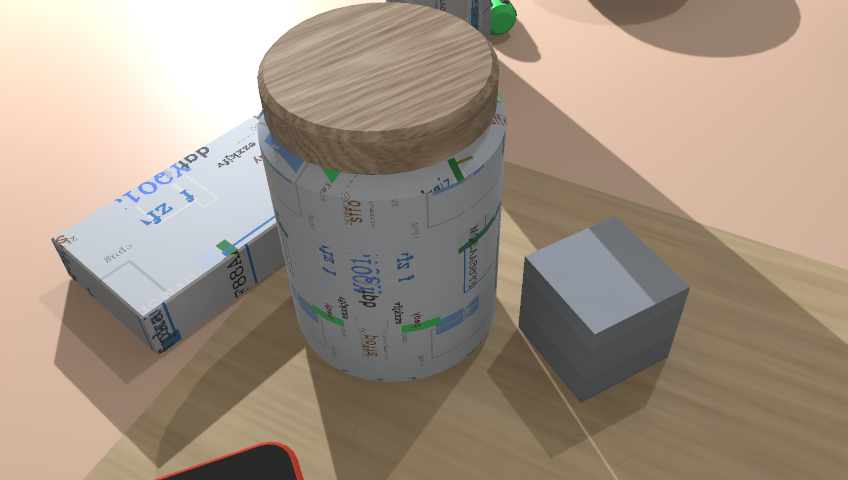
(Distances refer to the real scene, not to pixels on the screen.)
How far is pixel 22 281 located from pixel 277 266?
0.104 metres

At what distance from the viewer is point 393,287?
0.247 m

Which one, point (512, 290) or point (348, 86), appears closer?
point (348, 86)

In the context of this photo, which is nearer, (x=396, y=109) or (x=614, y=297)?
(x=396, y=109)

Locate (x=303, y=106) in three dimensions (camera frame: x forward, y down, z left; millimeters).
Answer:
(218, -36, 33)

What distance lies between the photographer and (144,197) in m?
0.328

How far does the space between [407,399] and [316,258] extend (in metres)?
0.069

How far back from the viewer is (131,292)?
0.292 m

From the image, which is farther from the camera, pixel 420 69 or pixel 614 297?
pixel 614 297

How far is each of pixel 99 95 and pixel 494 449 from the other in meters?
0.283

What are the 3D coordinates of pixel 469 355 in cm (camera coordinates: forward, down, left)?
(29.7, 4.2, -1.7)

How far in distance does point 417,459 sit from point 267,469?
4.9 centimetres

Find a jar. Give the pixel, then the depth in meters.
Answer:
(386, 184), 0.221 meters

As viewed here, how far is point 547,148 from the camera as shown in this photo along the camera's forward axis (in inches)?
14.93

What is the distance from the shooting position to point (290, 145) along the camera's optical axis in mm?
223

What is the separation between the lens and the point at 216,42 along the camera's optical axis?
0.451 m

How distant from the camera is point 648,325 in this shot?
0.882 ft

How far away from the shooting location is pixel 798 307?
30.9cm
